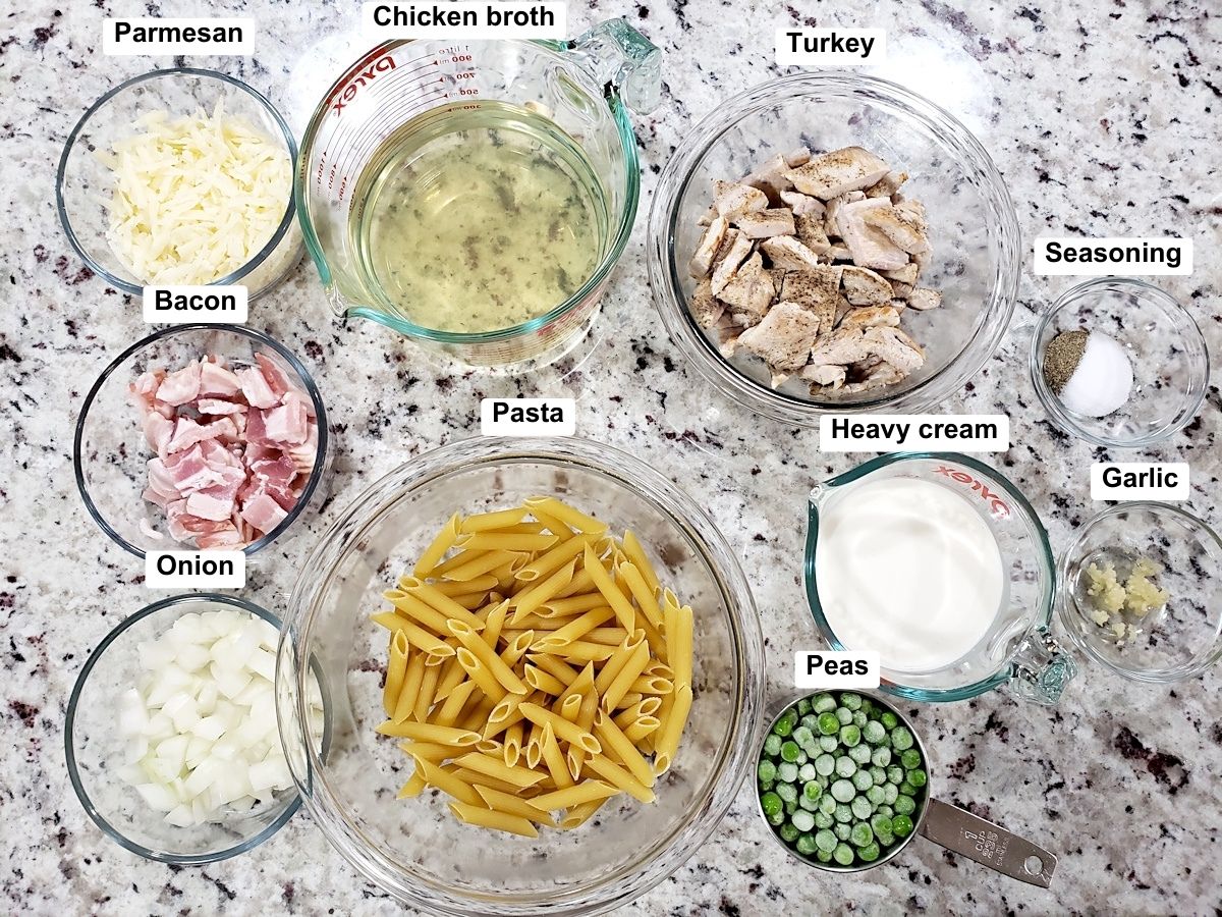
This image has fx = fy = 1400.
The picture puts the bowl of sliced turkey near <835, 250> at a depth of 596 millimeters.
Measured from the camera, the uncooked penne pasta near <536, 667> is 577 millimeters away.
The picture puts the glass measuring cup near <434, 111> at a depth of 613 millimeters.
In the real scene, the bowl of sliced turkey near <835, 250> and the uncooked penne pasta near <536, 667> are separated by 216 millimeters, point to point.
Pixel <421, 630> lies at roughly 573 millimeters from the camera.
